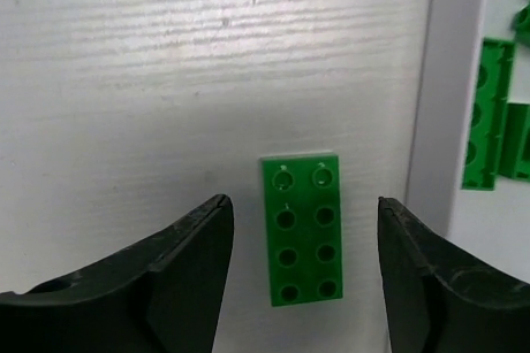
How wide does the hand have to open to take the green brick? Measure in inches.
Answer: 1.2 inches
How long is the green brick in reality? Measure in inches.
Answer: 2.5 inches
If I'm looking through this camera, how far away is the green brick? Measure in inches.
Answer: 7.2 inches
